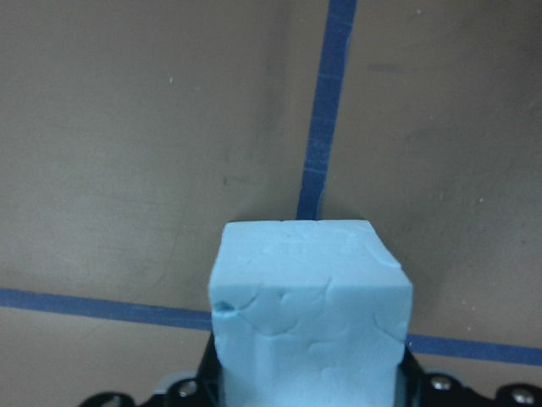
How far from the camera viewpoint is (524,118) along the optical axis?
155 millimetres

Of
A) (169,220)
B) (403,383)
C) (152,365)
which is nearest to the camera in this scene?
(403,383)

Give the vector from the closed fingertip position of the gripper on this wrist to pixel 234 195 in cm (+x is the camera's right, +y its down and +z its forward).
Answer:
(-2.8, -6.1, 0.4)

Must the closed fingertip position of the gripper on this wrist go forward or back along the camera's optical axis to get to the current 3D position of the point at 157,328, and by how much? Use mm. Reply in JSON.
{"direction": "forward", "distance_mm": 23}

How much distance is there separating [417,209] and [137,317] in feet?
0.440

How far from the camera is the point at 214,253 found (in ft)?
0.565

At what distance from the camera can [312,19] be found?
144mm

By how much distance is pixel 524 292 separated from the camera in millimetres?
177

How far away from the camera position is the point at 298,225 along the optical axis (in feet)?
0.513

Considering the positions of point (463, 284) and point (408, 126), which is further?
point (463, 284)

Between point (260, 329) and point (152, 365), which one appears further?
point (152, 365)

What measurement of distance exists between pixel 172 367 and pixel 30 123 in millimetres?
125

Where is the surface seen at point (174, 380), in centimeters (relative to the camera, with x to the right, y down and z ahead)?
(-4.7, 8.5, 18.9)

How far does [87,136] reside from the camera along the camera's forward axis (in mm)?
157

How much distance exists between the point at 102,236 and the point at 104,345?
2.20 inches

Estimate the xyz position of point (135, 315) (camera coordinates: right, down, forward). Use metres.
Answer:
(-0.063, 0.052, 0.181)

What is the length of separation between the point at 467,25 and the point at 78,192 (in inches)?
6.54

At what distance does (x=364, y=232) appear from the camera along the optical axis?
14.9cm

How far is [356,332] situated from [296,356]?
19mm

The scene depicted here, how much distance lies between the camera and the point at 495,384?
0.192 meters

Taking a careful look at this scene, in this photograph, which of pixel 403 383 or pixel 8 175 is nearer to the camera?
pixel 403 383

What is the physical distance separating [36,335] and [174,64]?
0.141 m

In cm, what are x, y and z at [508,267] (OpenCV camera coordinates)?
(10.4, 2.8, 17.3)

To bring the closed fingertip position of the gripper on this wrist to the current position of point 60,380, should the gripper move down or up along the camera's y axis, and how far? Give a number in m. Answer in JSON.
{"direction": "down", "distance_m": 0.029}

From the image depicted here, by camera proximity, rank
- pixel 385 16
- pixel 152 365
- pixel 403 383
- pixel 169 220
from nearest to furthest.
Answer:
pixel 403 383, pixel 385 16, pixel 169 220, pixel 152 365

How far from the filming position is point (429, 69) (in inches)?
5.88

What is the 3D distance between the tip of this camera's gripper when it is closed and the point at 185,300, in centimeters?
5.7
